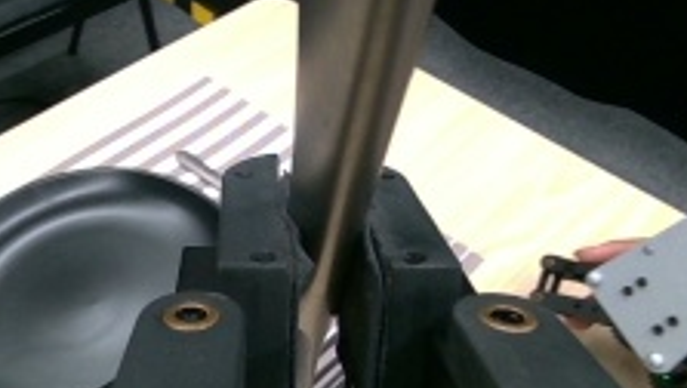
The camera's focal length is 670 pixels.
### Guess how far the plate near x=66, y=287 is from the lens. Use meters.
It's 0.415 meters away.

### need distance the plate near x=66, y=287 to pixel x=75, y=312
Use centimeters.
Roughly 2.0 centimeters.

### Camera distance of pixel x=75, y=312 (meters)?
It's roughly 0.406 meters from the lens.

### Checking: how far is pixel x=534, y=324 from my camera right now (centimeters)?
Around 7.4 centimeters.

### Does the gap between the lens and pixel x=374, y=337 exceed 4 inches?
No

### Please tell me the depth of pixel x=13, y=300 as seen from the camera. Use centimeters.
I'd estimate 40.4 centimeters.

